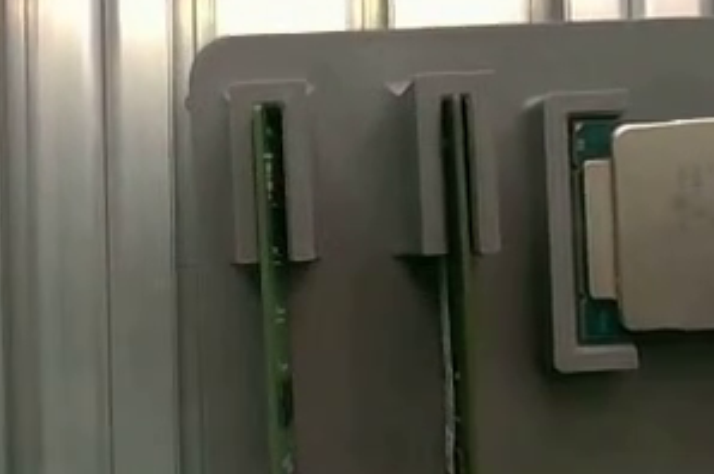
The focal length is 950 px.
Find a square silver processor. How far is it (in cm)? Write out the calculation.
Position in the image: (708, 219)
Opposite edges: (704, 121), (710, 329)
Apparent size = √((710 - 704)² + (329 - 121)²) = 208 px
Real size ≈ 4.2 cm
Depth = focal length × real size / apparent size = 950 × 4.2 / 208 = 19.2 cm
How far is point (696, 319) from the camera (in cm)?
19.2
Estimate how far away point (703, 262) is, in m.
0.19
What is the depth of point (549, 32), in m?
0.20
